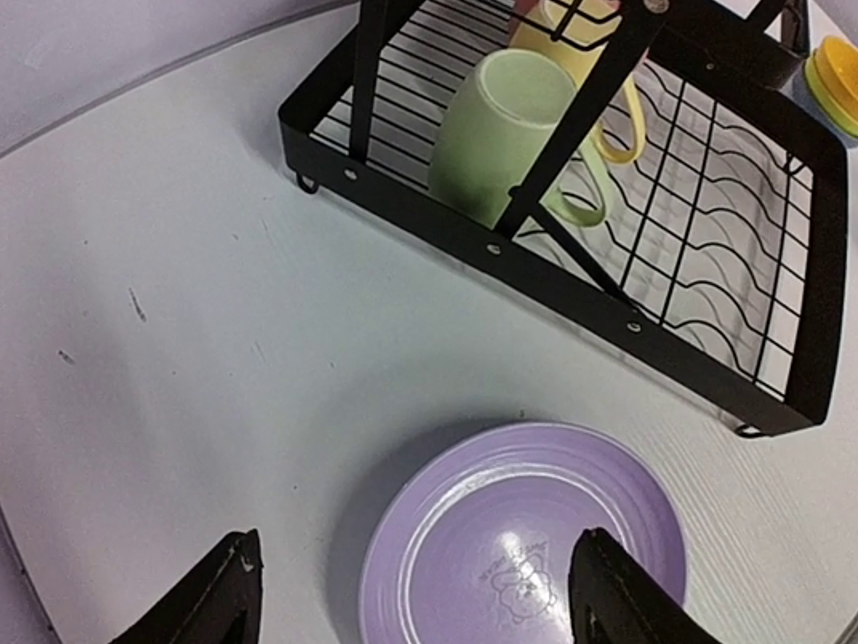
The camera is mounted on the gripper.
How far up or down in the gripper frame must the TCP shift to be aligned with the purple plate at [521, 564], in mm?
179 mm down
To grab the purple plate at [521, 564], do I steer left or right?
Right
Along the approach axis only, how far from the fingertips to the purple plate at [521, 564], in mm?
~124 mm
